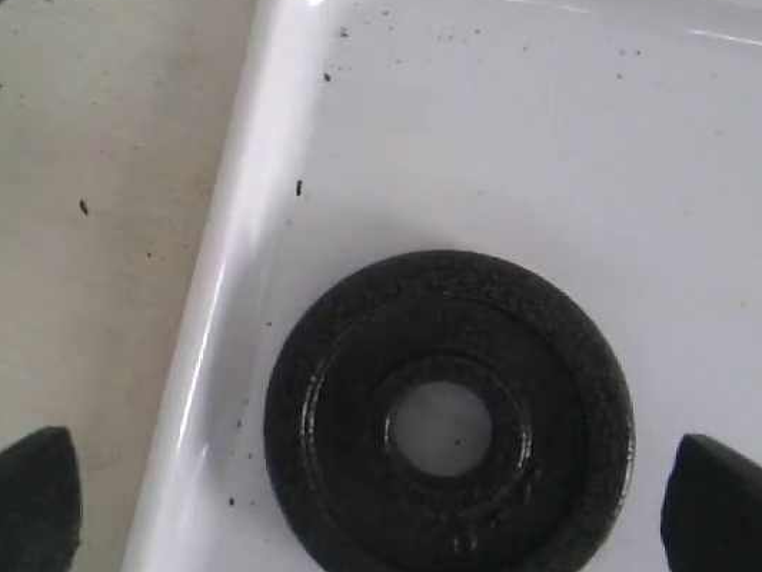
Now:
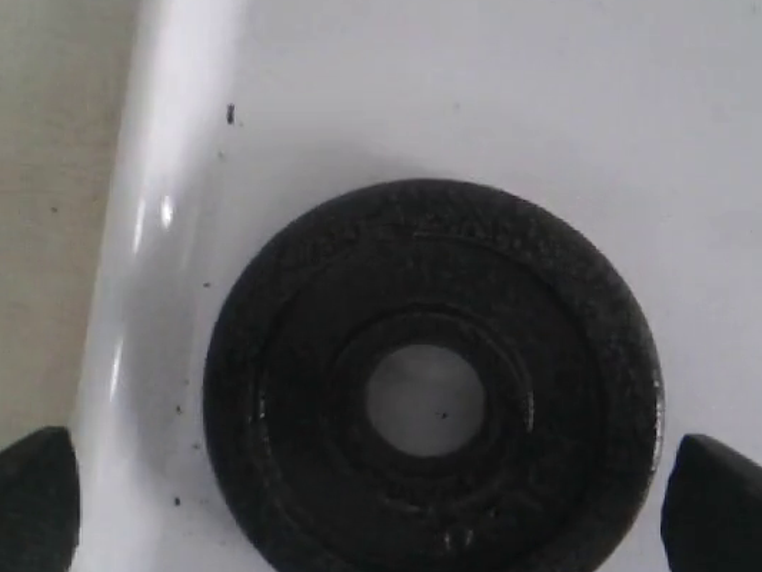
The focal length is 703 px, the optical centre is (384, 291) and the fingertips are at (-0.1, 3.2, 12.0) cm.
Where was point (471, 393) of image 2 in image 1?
[481, 425]
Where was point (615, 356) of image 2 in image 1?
[597, 401]
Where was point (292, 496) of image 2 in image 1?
[332, 499]
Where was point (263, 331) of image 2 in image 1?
[318, 363]
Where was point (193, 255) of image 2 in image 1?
[260, 299]
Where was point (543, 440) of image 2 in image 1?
[538, 465]
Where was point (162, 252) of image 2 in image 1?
[237, 295]
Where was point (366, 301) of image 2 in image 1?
[402, 339]
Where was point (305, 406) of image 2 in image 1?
[348, 422]
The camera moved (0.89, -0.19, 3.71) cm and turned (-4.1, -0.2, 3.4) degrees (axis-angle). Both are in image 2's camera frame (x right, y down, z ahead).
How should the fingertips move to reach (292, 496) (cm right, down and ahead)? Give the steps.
Same point in image 1: (332, 499)
Lens distortion: small
With the camera's turn undone = (332, 499) rotated by (4.1, 0.2, -3.4) degrees = (346, 448)
Disparity in x = 346 - 292 = 54 px
Pixels from centre = 346 - 384 = -38 px
Depth = (focal length * move right - pixels from centre * move ahead) / disparity = (703 * 0.89 - (-38) * 3.71) / 54 = (625.67 - (-140.98)) / 54 = 766.65 / 54 = 14.2 cm
Right of the camera = (x - centre x) * depth / focal length = (292 - 384) * 14.2 / 703 = -1.9 cm
Down from the camera = (y - centre y) * depth / focal length = (496 - 291) * 14.2 / 703 = 4.1 cm
Offset = (right, down, depth) - fingertips = (-1.9, 4.1, 14.2) - (-0.1, 3.2, 12.0) = (-1.8, 0.9, 2.2) cm
Would the fingertips close on that exact spot? no
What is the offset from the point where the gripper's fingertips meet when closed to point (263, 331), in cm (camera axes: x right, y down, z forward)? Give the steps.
Same point in image 1: (318, 363)
Lens distortion: small
With the camera's turn undone = (318, 363) rotated by (4.1, 0.2, -3.4) degrees = (324, 316)
Disparity in x = 324 - 263 = 61 px
Pixels from centre = 324 - 384 = -60 px
Depth = (focal length * move right - pixels from centre * move ahead) / disparity = (703 * 0.89 - (-60) * 3.71) / 61 = (625.67 - (-222.6)) / 61 = 848.27 / 61 = 13.9 cm
Right of the camera = (x - centre x) * depth / focal length = (263 - 384) * 13.9 / 703 = -2.4 cm
Down from the camera = (y - centre y) * depth / focal length = (331 - 291) * 13.9 / 703 = 0.8 cm
Offset = (right, down, depth) - fingertips = (-2.4, 0.8, 13.9) - (-0.1, 3.2, 12.0) = (-2.3, -2.4, 1.9) cm
Would the fingertips close on that exact spot? no
